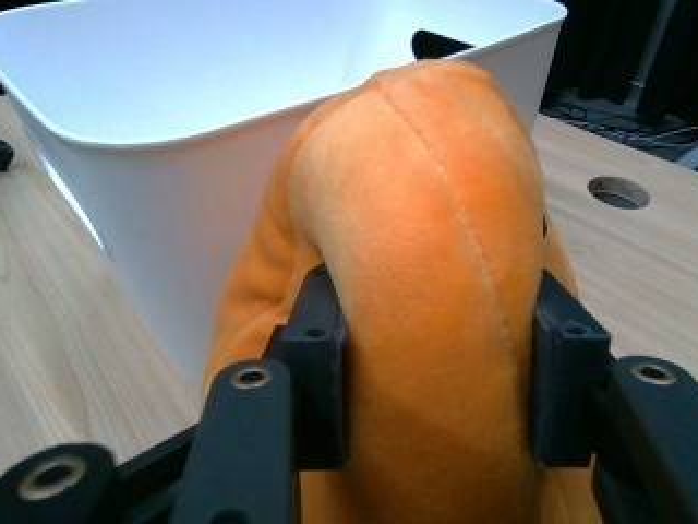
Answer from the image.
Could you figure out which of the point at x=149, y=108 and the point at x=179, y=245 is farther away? the point at x=149, y=108
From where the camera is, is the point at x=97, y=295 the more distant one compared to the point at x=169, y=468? yes
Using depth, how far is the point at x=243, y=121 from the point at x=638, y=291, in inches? about 11 inches
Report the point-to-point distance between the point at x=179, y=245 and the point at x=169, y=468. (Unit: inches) about 4 inches
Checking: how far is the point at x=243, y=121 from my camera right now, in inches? about 5 inches
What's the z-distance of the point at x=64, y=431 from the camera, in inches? about 9 inches
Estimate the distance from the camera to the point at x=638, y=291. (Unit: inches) about 11 inches
